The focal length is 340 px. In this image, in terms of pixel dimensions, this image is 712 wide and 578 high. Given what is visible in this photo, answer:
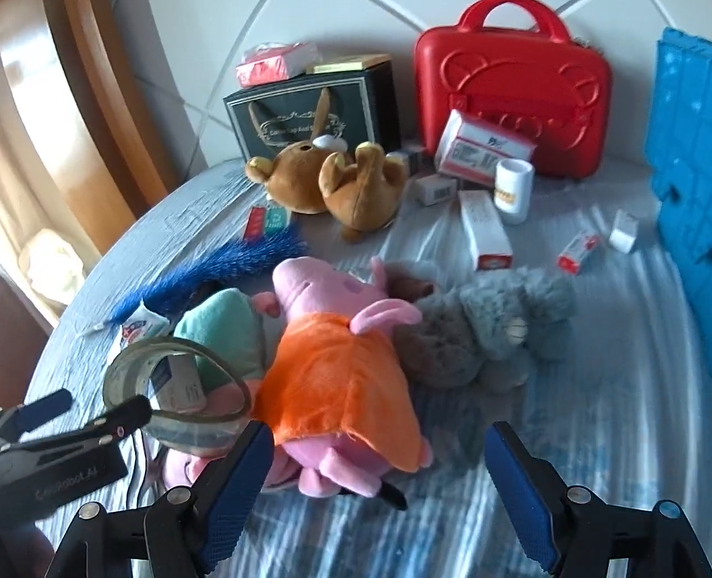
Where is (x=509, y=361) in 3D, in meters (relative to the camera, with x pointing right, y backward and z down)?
(0.112, -0.228, 0.051)

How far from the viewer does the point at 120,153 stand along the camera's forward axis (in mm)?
654

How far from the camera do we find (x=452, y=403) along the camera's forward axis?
25.1cm

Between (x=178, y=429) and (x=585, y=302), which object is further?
(x=585, y=302)

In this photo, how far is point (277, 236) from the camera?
410mm

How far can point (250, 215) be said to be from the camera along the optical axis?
18.77 inches

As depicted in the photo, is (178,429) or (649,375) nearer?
(178,429)

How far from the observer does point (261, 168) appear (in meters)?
0.397

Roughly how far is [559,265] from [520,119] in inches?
8.83

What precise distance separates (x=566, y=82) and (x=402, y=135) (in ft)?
1.137

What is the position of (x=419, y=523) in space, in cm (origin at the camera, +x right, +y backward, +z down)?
(4.2, -19.2, 16.0)

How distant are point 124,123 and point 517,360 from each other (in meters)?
0.878

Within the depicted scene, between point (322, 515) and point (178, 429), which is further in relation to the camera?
point (322, 515)

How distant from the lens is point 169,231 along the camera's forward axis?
561 millimetres

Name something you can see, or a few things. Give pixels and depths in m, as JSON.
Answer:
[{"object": "orange dress", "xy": [342, 376], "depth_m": 0.185}, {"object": "tape roll", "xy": [175, 393], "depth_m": 0.195}, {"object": "brown bear plush", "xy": [331, 182], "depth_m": 0.370}, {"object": "red case", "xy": [509, 88], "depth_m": 0.372}, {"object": "grey plush", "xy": [475, 332], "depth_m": 0.227}, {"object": "white bottle", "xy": [514, 188], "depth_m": 0.358}]

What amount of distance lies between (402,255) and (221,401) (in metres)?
0.249

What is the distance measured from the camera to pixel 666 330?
24.3cm

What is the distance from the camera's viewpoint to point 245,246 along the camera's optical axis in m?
0.398
